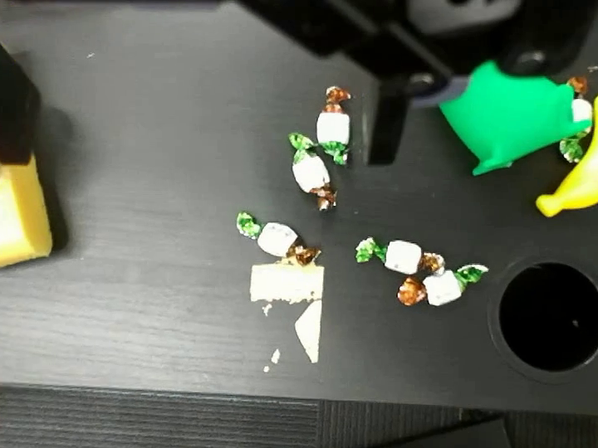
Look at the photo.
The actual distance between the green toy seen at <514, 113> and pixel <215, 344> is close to 25 cm.
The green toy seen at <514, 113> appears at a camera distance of 37 cm.
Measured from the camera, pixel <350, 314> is 42 cm away.
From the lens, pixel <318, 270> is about 42 cm away.
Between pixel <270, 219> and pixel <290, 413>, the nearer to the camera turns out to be pixel <270, 219>.
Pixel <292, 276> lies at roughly 42 cm from the camera.
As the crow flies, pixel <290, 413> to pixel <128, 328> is 80 cm.
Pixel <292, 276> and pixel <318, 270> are 2 cm apart.
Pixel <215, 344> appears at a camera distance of 42 cm.
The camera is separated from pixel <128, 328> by 42 cm.
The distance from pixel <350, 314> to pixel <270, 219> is 9 cm.
